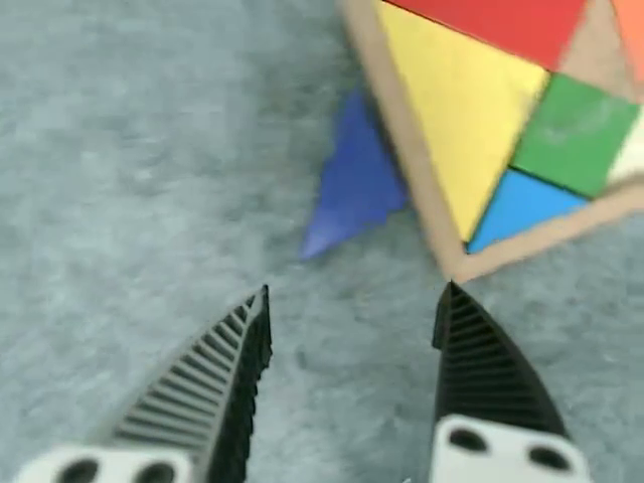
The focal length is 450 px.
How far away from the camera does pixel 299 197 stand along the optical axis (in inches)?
7.12

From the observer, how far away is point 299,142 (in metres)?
0.177

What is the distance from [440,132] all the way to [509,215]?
0.137 feet

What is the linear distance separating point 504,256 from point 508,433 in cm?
11.1

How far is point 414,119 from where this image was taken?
0.548 feet

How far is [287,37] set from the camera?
171 millimetres

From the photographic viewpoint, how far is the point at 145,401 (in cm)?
8.5

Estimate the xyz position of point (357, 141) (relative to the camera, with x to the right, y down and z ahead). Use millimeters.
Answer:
(14, -38, 168)

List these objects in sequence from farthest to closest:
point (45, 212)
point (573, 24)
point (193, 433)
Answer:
point (45, 212), point (573, 24), point (193, 433)

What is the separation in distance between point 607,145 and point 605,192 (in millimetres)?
18

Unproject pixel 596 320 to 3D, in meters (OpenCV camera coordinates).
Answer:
(0.115, 0.032, 0.190)

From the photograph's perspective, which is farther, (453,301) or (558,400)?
(558,400)

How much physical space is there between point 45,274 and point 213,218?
0.074 metres

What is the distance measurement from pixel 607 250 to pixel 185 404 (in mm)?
175

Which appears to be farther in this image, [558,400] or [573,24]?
[558,400]

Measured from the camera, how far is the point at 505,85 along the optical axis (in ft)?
0.539

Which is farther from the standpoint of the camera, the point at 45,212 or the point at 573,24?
the point at 45,212

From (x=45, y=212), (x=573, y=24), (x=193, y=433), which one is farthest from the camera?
(x=45, y=212)

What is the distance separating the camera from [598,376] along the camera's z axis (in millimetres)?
195

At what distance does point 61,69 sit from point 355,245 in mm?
132

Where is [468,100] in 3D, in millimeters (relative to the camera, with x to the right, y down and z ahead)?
(53, -52, 166)

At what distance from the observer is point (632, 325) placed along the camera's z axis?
0.191 meters

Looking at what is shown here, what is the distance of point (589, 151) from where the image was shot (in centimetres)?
16.9
